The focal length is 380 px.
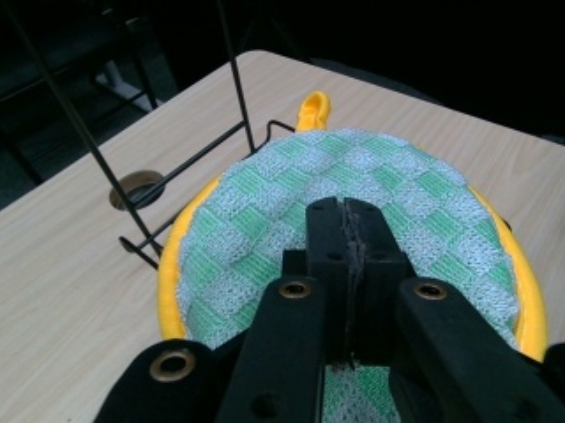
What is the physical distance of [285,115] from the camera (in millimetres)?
397

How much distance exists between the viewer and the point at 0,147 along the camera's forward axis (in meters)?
1.48

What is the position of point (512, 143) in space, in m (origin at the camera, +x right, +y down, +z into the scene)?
(0.214, -0.063, 0.340)

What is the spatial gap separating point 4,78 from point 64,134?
504 millimetres

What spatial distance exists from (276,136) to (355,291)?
308 mm

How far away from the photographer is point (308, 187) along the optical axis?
0.14 metres

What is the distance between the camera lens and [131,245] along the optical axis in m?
0.23

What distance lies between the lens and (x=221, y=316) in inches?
3.98

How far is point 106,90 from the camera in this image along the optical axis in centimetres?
158.1

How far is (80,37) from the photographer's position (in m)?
1.04

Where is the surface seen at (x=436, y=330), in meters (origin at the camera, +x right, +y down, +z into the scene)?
(0.025, 0.019, 0.060)

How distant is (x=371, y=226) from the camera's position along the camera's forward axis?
9.3 centimetres

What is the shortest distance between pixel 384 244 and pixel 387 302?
13mm

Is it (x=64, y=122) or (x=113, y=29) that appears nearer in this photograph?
(x=113, y=29)

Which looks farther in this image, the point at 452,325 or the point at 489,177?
the point at 489,177

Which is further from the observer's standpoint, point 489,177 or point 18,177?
point 18,177

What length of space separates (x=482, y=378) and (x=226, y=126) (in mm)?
371

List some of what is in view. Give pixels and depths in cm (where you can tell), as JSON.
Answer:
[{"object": "wire rack", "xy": [195, 159]}, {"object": "pot holder", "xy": [286, 212], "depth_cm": 12.8}]
